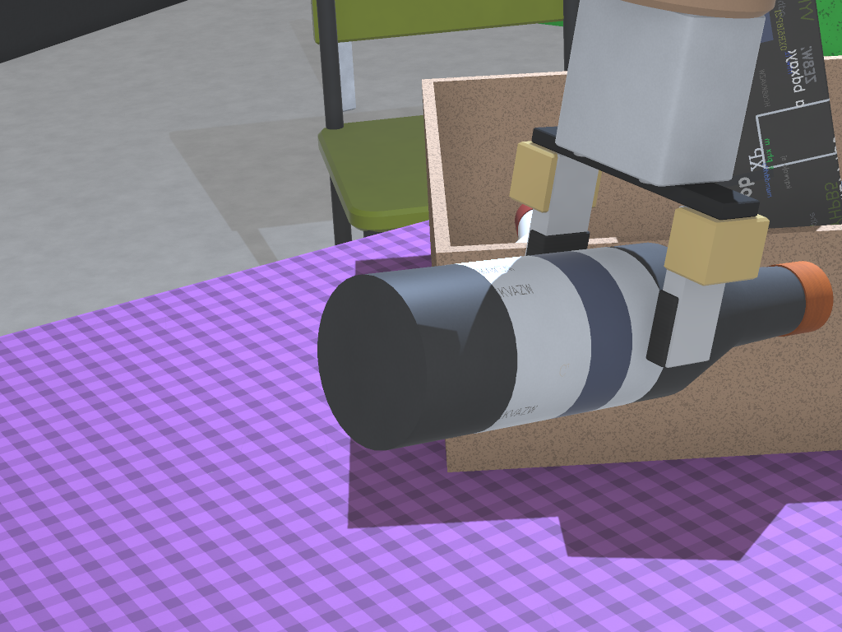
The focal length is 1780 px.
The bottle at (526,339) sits 0.60 m from the camera.
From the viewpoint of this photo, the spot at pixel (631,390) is 0.65 m away.
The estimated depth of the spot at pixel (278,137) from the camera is 4.22 m.
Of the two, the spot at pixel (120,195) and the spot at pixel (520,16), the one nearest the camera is the spot at pixel (520,16).
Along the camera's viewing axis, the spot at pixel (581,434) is 0.90 m out.
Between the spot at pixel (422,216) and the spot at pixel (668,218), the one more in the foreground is the spot at pixel (668,218).
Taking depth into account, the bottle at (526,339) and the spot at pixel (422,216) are 1.80 m apart.
